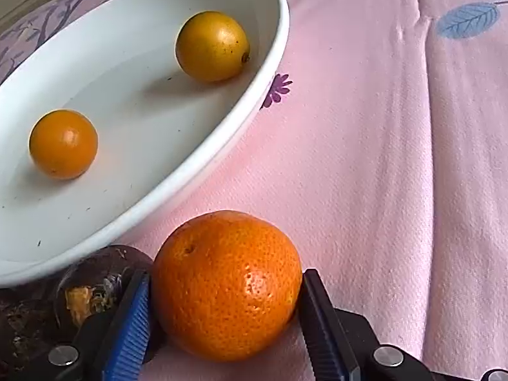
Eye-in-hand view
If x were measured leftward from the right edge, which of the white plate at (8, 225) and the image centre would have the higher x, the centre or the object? the object
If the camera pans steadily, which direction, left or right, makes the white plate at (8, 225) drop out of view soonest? right
